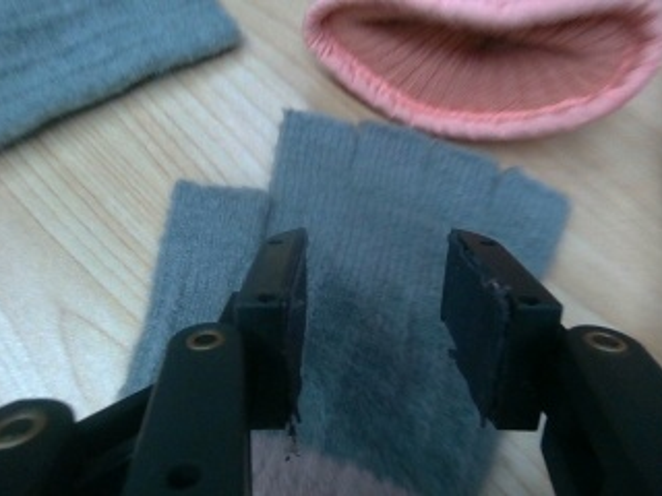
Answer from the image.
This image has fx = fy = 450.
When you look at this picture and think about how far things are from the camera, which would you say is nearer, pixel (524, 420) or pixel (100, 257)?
Pixel (524, 420).
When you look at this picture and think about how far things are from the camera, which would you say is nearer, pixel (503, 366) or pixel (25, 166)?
Pixel (503, 366).
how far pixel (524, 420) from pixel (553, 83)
10.7 cm.
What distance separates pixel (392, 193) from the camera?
12.5 cm.
